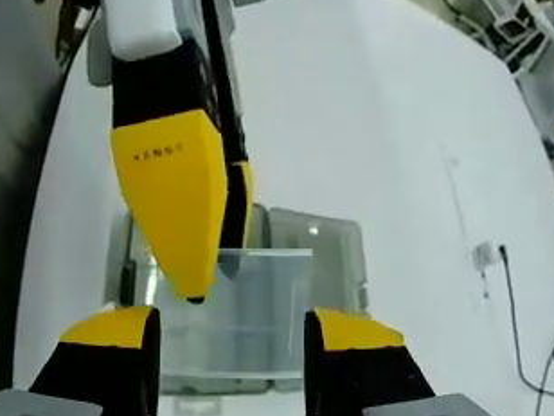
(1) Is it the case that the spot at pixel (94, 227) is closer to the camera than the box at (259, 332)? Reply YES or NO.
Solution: NO
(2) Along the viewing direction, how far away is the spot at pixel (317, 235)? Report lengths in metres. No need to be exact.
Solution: 0.38 m
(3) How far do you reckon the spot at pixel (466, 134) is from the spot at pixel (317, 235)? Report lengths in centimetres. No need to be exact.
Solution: 49 cm
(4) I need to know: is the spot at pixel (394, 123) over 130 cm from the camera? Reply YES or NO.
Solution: NO
